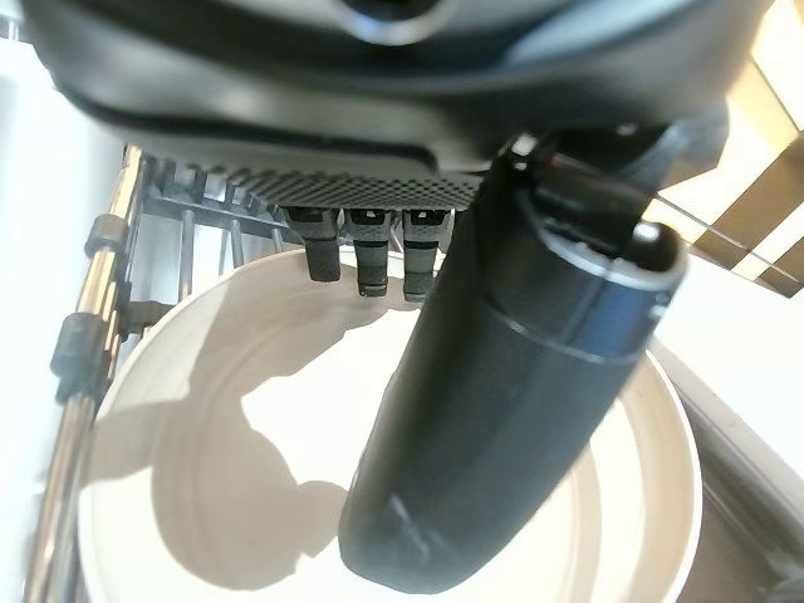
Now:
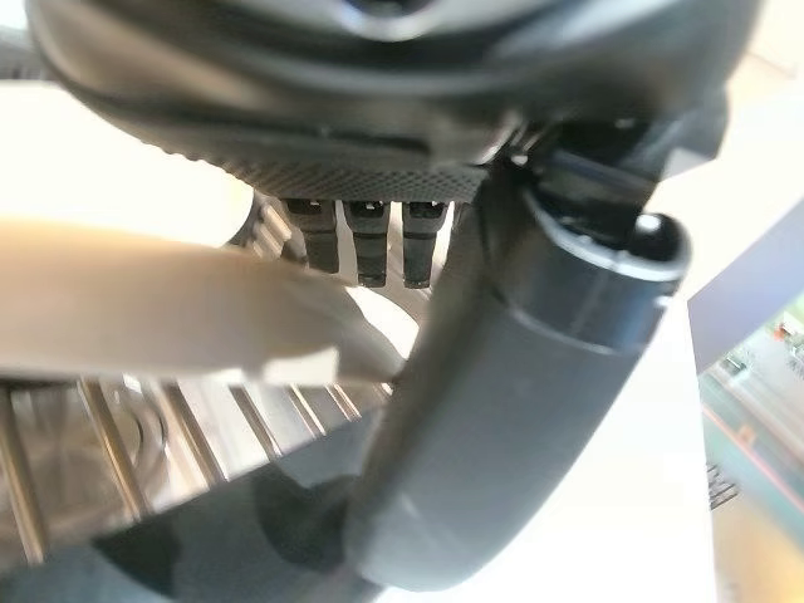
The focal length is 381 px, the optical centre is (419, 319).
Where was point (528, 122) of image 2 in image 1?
on the gripper
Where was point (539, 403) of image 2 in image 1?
moved
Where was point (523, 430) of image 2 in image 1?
moved
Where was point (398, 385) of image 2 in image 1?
on the gripper
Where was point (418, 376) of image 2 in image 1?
on the gripper
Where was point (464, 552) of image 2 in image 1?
moved
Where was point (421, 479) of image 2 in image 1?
moved
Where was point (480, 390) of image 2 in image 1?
moved
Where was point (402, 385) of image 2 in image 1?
on the gripper
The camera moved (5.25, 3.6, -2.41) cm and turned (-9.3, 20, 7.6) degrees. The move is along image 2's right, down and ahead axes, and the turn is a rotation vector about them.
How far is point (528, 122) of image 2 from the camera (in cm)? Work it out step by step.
Match in image 1: it moves with the camera, so can't triangulate
Estimated depth ≈ 5.0 cm
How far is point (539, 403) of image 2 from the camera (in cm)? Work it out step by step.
Match in image 1: it moved, so can't triangulate
Estimated depth ≈ 5.8 cm
